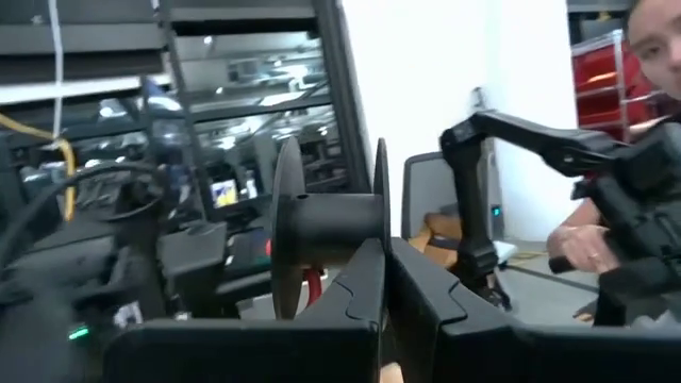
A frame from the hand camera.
Guess how far point column 339, row 233 is from the lens.
It's 0.12 m away.
Quick one: depth of point column 408, row 29?
About 3.11 m from the camera.
Distance, point column 408, row 29 to point column 339, row 233?
The distance is about 3.41 m.
